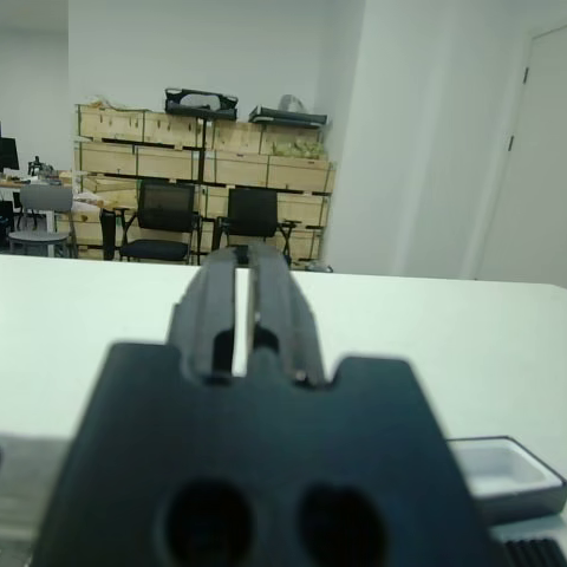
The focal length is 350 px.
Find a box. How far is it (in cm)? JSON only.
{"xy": [504, 473], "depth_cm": 23.0}
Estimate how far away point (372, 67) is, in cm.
257.2
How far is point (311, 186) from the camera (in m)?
3.101
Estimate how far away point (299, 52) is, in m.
3.195
